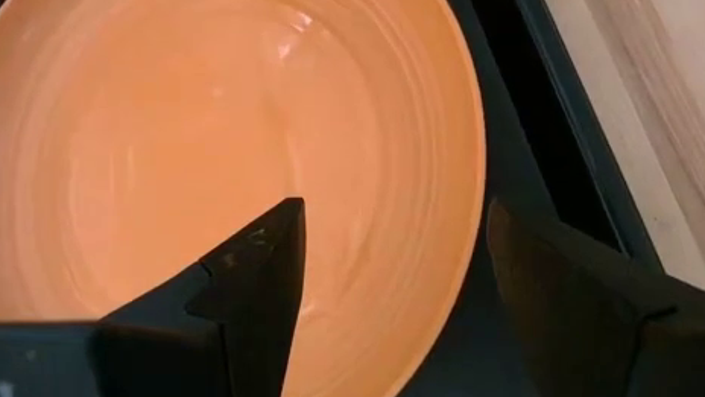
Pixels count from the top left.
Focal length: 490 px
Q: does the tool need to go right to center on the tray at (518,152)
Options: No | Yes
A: Yes
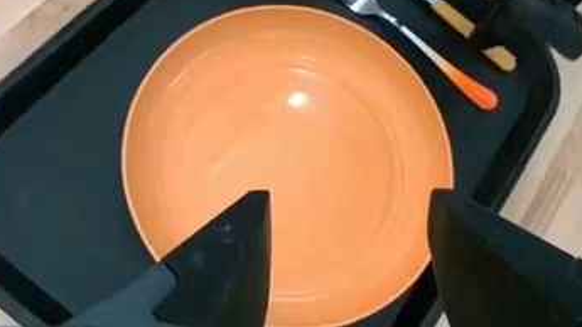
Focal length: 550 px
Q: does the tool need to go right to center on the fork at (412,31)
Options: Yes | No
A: Yes
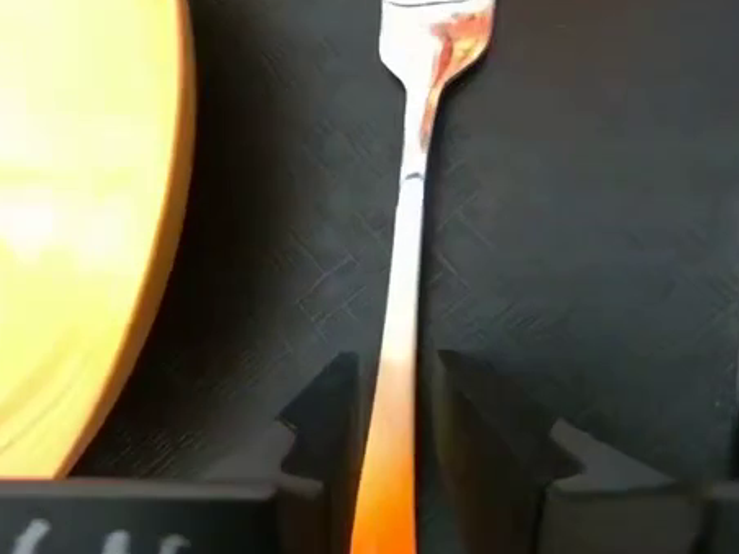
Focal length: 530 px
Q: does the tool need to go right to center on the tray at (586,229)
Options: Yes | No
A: Yes
